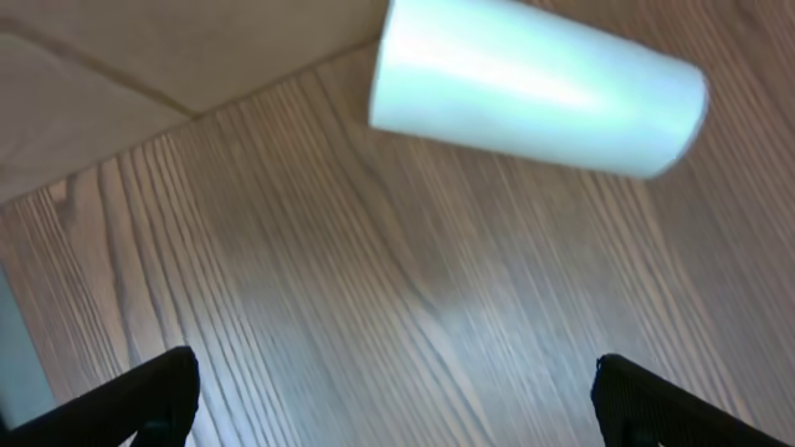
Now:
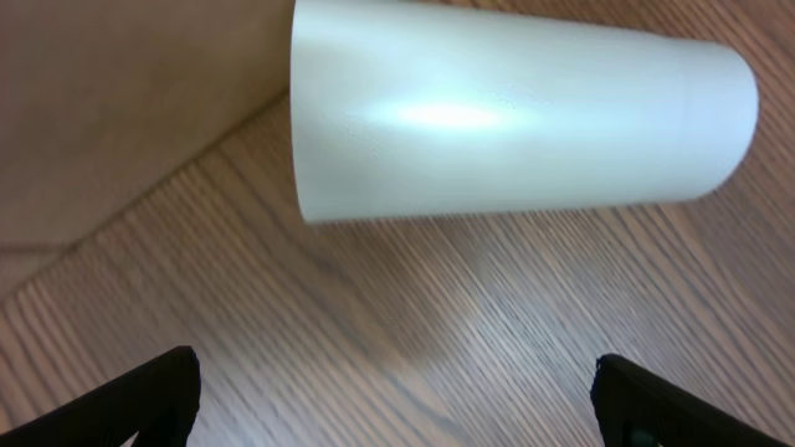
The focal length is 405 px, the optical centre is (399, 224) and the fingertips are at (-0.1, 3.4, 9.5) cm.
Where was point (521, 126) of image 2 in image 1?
[527, 90]
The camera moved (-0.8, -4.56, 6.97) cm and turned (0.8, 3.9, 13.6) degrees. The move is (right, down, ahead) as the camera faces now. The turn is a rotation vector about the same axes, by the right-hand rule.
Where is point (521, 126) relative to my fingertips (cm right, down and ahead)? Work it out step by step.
Match in image 1: (527, 90)
Lens distortion: small
With the camera's turn undone = (527, 90) rotated by (-0.8, -3.9, -13.6) degrees = (464, 76)
Parallax in x = 464 - 521 = -57 px
Pixels from centre = 464 - 399 = 65 px
Depth = (focal length * move right - pixels from centre * move ahead) / parallax = (405 * (-0.8) - 65 * 6.97) / (-57) = (-324 - 453.05) / (-57) = -777.05 / (-57) = 13.6 cm
Right of the camera = (x - centre x) * depth / focal length = (521 - 399) * 13.6 / 405 = 4.1 cm
Down from the camera = (y - centre y) * depth / focal length = (126 - 224) * 13.6 / 405 = -3.3 cm
Offset = (right, down, depth) - fingertips = (4.1, -3.3, 13.6) - (-0.1, 3.4, 9.5) = (4.2, -6.7, 4.1) cm
Would the fingertips close on that exact spot? no
